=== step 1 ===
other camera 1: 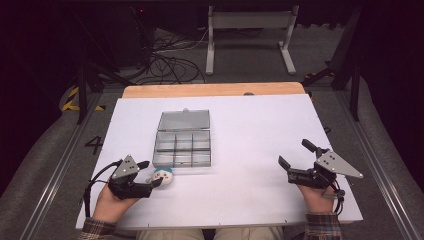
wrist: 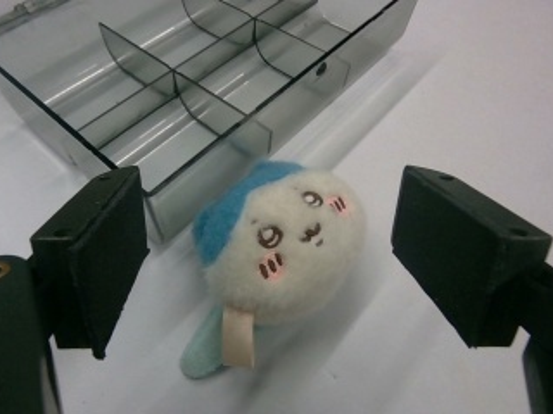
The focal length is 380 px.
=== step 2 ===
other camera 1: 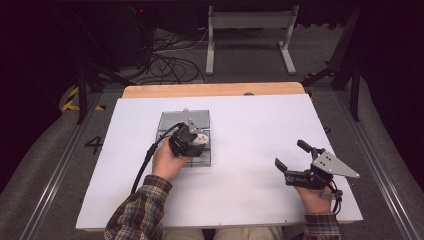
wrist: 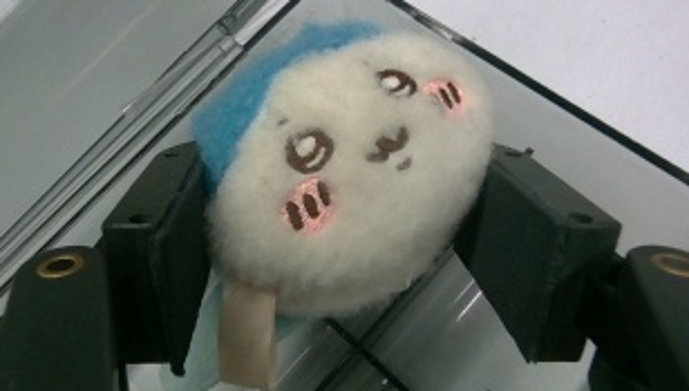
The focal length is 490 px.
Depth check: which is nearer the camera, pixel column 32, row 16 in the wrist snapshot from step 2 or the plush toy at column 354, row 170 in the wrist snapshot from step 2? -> the plush toy at column 354, row 170 in the wrist snapshot from step 2
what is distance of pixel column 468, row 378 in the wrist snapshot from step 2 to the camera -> around 4.8in
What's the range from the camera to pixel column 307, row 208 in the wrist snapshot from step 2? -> around 3.0in
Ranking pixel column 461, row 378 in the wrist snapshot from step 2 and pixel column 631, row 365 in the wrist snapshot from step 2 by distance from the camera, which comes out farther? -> pixel column 461, row 378 in the wrist snapshot from step 2
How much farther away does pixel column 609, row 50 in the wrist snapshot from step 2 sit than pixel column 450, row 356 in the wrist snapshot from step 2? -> around 1.1in
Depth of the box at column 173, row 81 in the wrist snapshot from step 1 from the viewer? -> around 7.0in
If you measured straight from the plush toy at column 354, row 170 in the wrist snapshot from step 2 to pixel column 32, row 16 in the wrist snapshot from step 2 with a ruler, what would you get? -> around 6.8in
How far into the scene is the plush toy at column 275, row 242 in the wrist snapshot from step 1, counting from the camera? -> around 4.7in
